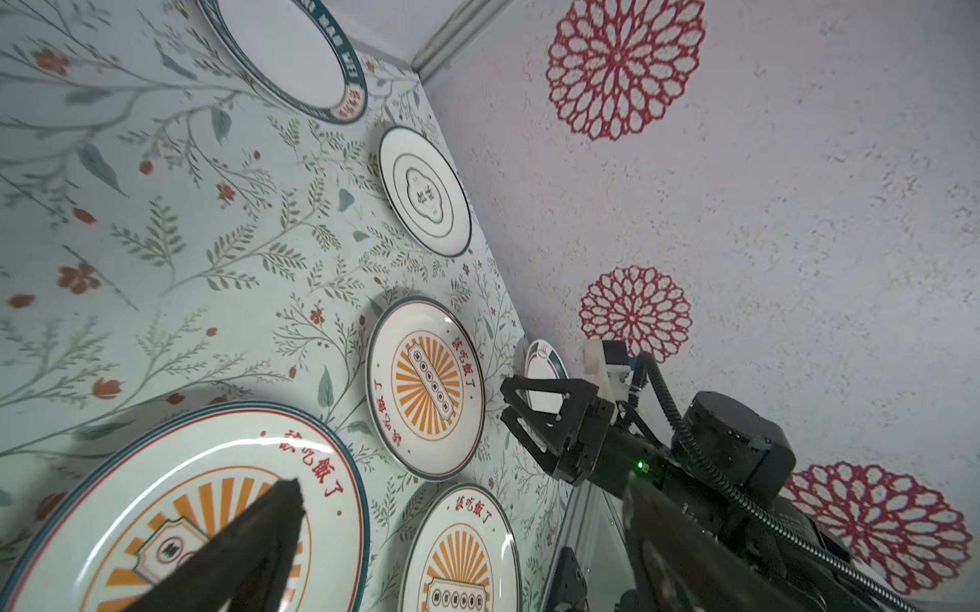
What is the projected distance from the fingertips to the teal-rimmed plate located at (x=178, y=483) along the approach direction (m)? About 0.073 m
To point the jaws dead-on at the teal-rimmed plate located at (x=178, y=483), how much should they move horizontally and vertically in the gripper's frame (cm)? Left by 16.0 cm / down by 8.7 cm
